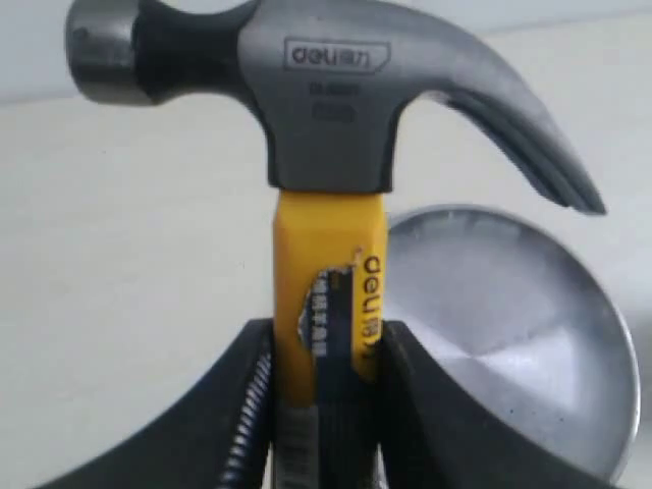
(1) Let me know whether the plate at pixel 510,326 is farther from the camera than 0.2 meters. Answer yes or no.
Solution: Yes.
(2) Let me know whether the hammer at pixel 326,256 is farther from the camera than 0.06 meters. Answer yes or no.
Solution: Yes.
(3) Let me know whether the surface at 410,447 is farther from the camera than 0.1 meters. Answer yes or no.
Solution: No.
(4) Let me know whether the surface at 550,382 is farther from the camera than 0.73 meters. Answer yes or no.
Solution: No.
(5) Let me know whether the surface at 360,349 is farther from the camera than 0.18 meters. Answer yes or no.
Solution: No.
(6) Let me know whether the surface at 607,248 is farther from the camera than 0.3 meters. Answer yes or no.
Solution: Yes.
